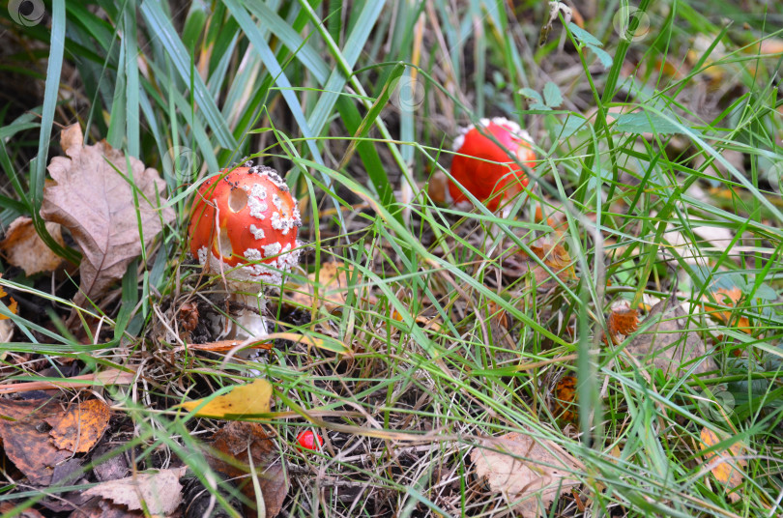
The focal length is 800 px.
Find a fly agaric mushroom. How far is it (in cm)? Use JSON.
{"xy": [246, 234], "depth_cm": 44.1}
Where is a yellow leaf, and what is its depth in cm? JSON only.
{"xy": [235, 402], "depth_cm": 37.6}
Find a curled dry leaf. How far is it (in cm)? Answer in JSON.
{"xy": [102, 207], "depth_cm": 49.1}
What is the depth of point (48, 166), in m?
0.467
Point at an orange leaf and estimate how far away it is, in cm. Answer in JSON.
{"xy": [724, 462], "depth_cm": 40.3}
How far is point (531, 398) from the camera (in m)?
0.459
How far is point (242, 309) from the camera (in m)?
0.484
